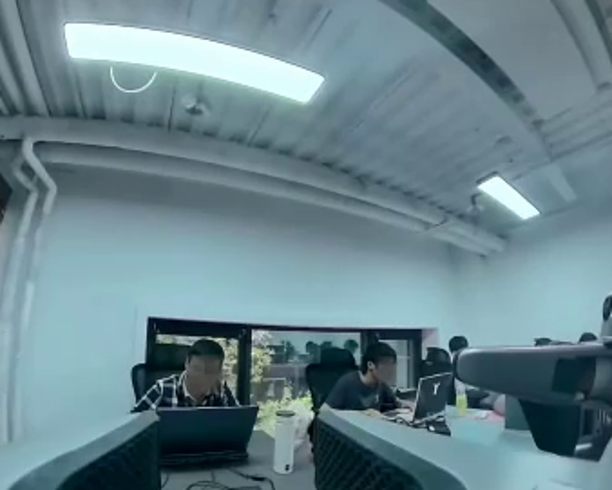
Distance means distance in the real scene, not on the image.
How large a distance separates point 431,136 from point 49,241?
3.374 metres

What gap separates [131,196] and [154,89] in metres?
0.908

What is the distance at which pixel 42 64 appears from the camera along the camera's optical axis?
3.717 feet

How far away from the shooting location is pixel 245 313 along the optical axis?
2.299 meters

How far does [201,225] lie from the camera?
7.521 feet

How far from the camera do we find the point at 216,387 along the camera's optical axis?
1148 millimetres

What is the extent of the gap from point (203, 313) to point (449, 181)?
3044mm

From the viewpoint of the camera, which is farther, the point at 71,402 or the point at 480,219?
the point at 480,219

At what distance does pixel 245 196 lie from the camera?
8.579ft

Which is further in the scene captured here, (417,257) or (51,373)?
(417,257)

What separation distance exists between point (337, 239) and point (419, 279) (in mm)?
1421

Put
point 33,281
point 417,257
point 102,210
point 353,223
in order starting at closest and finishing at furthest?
1. point 33,281
2. point 102,210
3. point 353,223
4. point 417,257

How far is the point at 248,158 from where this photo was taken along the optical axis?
6.089 ft

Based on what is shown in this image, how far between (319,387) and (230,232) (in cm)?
154.8

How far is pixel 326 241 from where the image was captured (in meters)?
2.997

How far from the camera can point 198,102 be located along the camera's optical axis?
1332 mm

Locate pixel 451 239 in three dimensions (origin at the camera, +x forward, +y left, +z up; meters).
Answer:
(3.310, -1.789, 0.093)

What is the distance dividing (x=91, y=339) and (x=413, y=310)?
356.8cm

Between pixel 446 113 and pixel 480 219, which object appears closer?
pixel 446 113

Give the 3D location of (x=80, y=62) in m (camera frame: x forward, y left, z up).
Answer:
(1.256, 1.389, 1.300)

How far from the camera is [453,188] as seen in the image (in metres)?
3.313

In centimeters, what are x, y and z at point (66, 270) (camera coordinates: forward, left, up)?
(155.6, 180.8, -14.9)

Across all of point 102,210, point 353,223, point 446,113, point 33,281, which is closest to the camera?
point 33,281
